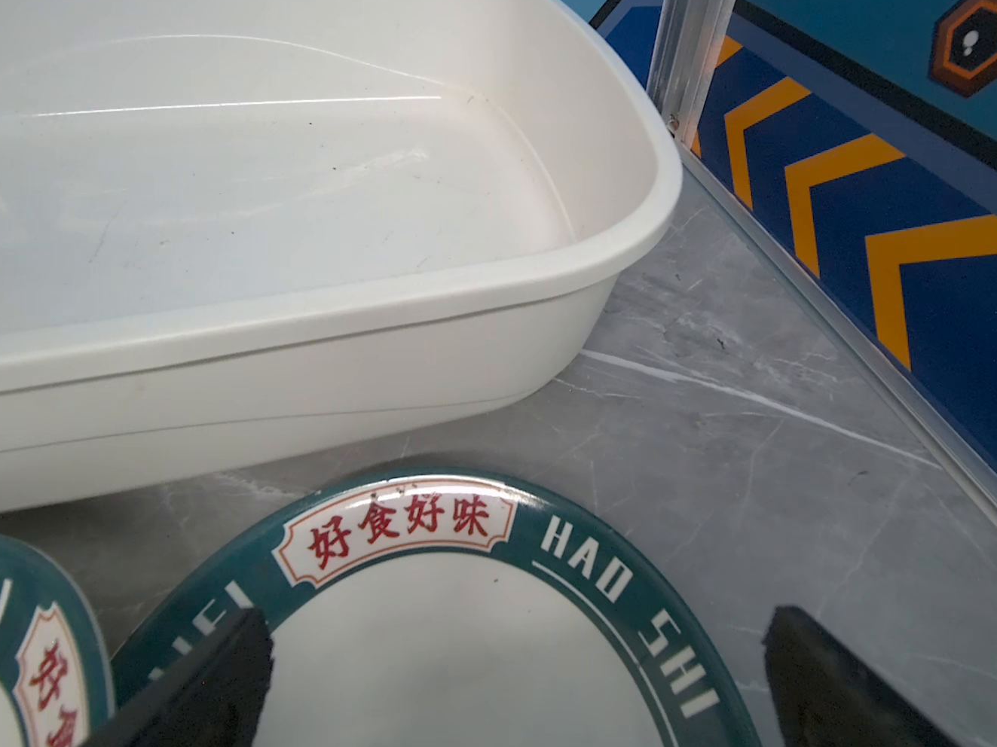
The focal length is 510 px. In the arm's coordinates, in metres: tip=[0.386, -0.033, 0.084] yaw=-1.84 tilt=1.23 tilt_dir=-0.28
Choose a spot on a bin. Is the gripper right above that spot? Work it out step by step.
Bin: pixel (249, 329)
Where the gripper would land: (500, 716)
Gap right in the picture ~ -0.061 m
Gap up in the picture ~ 0.055 m
Picture right, in the arm's axes = (cos(yaw), sin(yaw)) = (cos(-1.84), sin(-1.84)) = (-0.266, -0.964)
Picture up, in the arm's axes = (-sin(yaw), cos(yaw)) = (0.964, -0.266)
Move = gap right * picture right + gap up * picture up = -0.061 * (-0.266, -0.964) + 0.055 * (0.964, -0.266) = (0.069, 0.044) m
New position = tip + move = (0.386, -0.033) + (0.069, 0.044) = (0.455, 0.011) m
Length of the move = sqrt(0.069**2 + 0.044**2) = 0.082 m
Lined up (within 0.02 m)? 0.082 >= 0.02, so no
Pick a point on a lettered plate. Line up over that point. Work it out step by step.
Lettered plate: pixel (475, 695)
Where the gripper would land: (500, 716)
Gap right in the picture ~ -0.008 m
Gap up in the picture ~ 0.005 m
Picture right, in the arm's axes = (cos(yaw), sin(yaw)) = (cos(-1.84), sin(-1.84)) = (-0.266, -0.964)
Picture up, in the arm's axes = (-sin(yaw), cos(yaw)) = (0.964, -0.266)
Move = gap right * picture right + gap up * picture up = -0.008 * (-0.266, -0.964) + 0.005 * (0.964, -0.266) = (0.007, 0.006) m
New position = tip + move = (0.386, -0.033) + (0.007, 0.006) = (0.393, -0.027) m
Length of the move = sqrt(0.007**2 + 0.006**2) = 0.009 m
Lined up before moving (within 0.02 m)? 0.009 < 0.02, so yes
